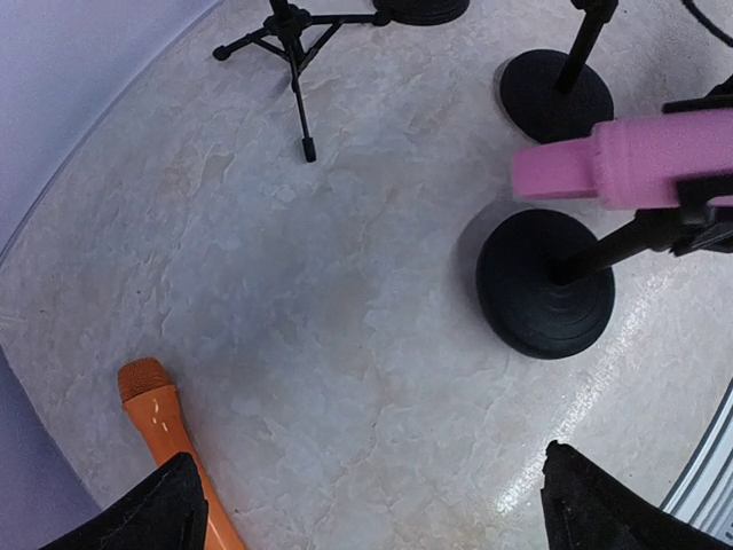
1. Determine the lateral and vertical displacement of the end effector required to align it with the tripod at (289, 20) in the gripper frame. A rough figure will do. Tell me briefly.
Shift 66 mm to the left and 153 mm up.
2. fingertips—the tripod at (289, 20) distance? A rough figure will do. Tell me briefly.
The gap is 339 mm.
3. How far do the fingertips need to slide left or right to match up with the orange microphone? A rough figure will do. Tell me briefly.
It comes to 166 mm to the left.
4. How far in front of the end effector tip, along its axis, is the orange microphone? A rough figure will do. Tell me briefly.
139 mm along the approach axis.
